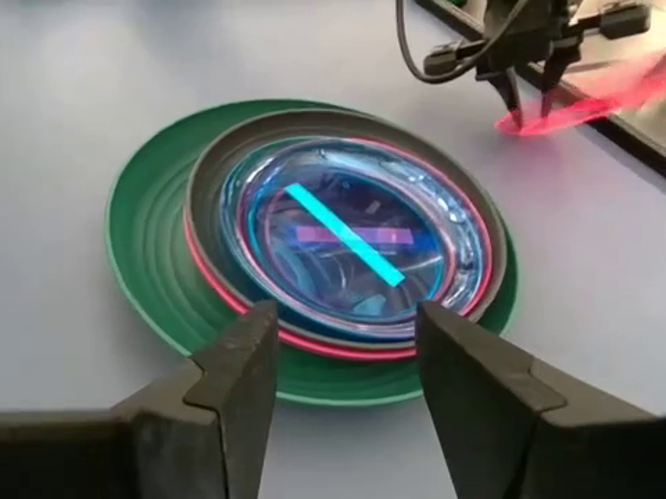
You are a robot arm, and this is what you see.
Operator: Looking at the image, is the pink-rimmed plate at 228,289 situated on the gripper's left or right?
Robot: left
Operator: Is the pink-rimmed plate at 228,289 still farther away than 6 inches along the line the tool tip is pointing?
Robot: no
